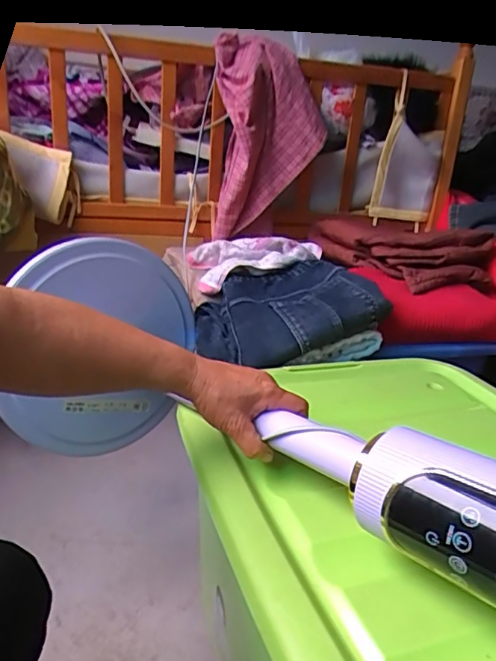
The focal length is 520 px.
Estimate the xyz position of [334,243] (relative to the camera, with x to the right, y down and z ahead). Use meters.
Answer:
(0.183, -0.185, 1.108)

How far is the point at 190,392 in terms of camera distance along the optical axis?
1.602 ft

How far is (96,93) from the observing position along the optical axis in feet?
3.563

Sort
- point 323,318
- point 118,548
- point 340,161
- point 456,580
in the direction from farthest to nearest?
point 340,161 → point 118,548 → point 323,318 → point 456,580

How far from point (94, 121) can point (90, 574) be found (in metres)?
0.875

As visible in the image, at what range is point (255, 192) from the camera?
3.494 ft

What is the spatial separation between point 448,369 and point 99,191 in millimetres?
757

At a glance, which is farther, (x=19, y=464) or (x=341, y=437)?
(x=19, y=464)

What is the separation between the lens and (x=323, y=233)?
1.145 metres

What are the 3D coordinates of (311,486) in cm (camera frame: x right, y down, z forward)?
(6.3, 15.5, 51.8)

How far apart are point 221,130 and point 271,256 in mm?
293

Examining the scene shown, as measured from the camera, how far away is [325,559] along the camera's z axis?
0.427 metres

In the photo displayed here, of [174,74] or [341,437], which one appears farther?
[174,74]

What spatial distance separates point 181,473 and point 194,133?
688 millimetres

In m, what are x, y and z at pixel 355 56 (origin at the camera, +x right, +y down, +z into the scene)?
(0.196, -0.501, 0.950)

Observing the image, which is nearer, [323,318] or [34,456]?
[323,318]

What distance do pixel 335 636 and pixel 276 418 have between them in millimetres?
195

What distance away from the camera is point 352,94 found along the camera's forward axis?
103.7cm

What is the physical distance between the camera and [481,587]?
0.340 metres

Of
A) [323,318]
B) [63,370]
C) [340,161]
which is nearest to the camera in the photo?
[63,370]

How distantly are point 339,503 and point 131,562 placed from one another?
1.750ft

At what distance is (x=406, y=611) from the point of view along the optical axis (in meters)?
0.387

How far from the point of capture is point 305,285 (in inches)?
35.34
